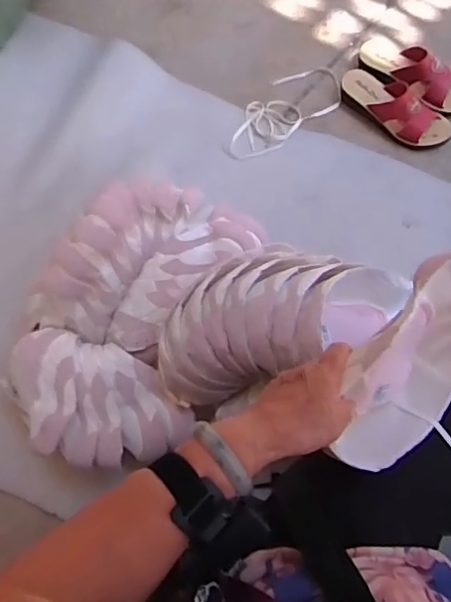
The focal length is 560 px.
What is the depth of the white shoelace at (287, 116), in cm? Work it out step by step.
Opposite edges: (224, 151), (336, 74)
True size: about 26.7 cm
Apparent size = sqrt((336 - 224)^2 + (151 - 74)^2) = 136 px
Depth = focal length * true size / apparent size = 560 * 26.7 / 136 = 109.9 cm
